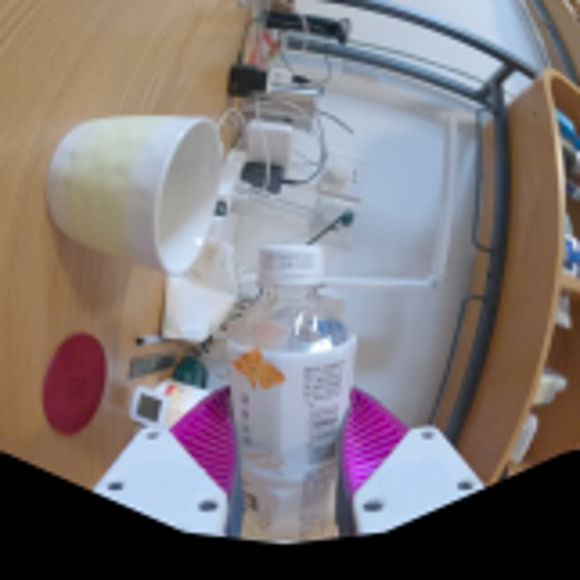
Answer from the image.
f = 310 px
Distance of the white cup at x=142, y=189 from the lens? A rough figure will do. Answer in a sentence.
It's roughly 119 mm from the lens.
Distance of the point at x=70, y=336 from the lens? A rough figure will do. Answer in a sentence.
It's roughly 186 mm from the lens.
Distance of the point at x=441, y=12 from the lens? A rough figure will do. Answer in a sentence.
It's roughly 510 mm from the lens.
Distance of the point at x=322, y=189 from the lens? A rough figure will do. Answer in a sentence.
It's roughly 577 mm from the lens.
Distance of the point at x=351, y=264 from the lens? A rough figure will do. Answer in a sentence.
It's roughly 591 mm from the lens.
